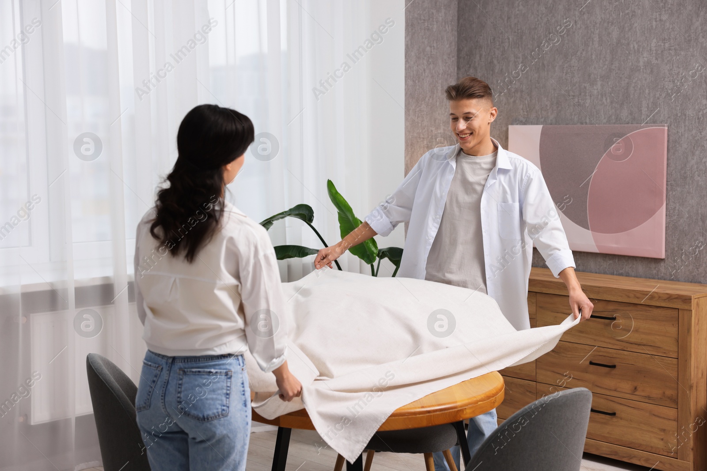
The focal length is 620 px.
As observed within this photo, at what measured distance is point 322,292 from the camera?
66.3 inches

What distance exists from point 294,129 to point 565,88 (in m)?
1.42

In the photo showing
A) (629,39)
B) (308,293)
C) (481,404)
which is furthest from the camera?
(629,39)

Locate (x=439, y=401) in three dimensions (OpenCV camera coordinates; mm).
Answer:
(192, 370, 1372)

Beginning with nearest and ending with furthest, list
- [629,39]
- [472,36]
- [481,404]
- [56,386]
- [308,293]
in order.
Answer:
[481,404] → [308,293] → [56,386] → [629,39] → [472,36]

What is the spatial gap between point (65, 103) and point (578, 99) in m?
2.41

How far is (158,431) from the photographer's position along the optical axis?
1.23m

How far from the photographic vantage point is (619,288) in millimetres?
2664

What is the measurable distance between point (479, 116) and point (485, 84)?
0.43 feet

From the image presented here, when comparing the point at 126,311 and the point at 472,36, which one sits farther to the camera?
the point at 472,36

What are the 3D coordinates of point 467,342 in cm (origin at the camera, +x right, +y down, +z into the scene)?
(29, 28, 159)

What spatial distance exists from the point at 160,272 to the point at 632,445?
230 centimetres

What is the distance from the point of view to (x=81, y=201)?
99.4 inches

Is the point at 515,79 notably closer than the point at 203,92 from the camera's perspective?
No

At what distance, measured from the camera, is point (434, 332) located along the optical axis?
1.56 m

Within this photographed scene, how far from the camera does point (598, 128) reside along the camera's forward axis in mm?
3062

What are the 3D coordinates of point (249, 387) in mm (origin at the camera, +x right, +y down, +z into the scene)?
(-218, 319, 1296)

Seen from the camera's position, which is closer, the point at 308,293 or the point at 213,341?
the point at 213,341

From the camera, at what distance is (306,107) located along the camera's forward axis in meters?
3.19

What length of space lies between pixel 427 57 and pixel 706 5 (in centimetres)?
140

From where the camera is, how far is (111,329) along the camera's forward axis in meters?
2.63

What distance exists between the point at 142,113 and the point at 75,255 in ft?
2.16

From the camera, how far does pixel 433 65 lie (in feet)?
11.8
